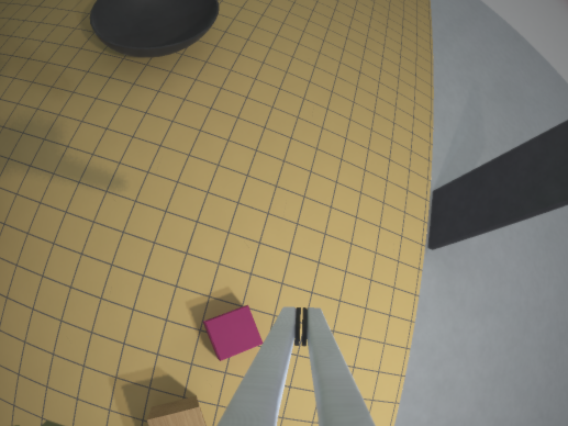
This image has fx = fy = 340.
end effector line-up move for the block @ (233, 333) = Left by 8 centimeters, down by 8 centimeters
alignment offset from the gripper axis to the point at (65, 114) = Left by 32 centimeters, up by 19 centimeters
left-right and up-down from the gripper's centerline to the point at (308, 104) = Right by 1 centimeter, up by 20 centimeters
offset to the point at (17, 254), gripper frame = Left by 34 centimeters, up by 1 centimeter, forward by 13 centimeters
